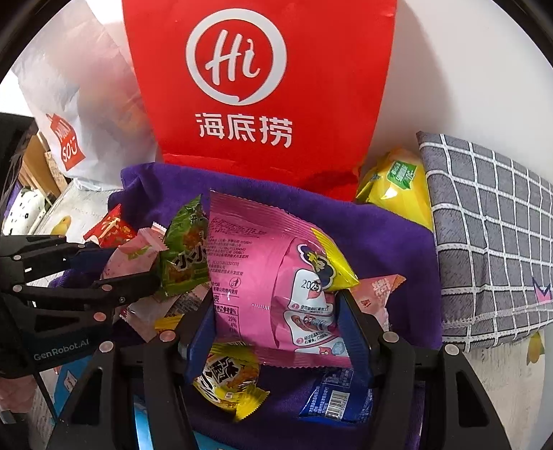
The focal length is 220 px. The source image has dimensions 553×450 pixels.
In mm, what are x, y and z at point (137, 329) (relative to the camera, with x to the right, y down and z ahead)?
(-111, 81, 136)

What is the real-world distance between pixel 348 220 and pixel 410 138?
0.504ft

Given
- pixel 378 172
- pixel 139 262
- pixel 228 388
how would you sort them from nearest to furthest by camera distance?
1. pixel 228 388
2. pixel 139 262
3. pixel 378 172

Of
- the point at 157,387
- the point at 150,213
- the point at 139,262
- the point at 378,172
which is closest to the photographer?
the point at 157,387

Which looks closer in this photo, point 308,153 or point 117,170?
point 308,153

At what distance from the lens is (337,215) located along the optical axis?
0.199m

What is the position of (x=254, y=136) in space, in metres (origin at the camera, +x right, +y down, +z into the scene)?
(-0.020, -0.078, 0.183)

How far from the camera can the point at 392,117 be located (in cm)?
22.3

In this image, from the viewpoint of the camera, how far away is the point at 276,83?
13.9 cm

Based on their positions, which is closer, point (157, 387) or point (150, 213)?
point (157, 387)

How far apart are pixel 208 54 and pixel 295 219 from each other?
0.474ft

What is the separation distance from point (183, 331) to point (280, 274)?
4.8 centimetres

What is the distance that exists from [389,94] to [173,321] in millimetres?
310

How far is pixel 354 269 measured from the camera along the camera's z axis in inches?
7.33

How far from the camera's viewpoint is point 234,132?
18.6 cm

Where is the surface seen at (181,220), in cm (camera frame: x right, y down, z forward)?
(-7.4, -0.4, 16.0)

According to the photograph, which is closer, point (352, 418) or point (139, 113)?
point (352, 418)

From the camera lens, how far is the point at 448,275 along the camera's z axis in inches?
5.61

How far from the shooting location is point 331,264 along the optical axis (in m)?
0.103

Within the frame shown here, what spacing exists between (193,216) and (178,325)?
9.6 centimetres

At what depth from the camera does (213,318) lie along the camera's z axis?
9.4cm

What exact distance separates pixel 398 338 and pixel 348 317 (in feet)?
0.082

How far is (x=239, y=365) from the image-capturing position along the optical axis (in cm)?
10.0
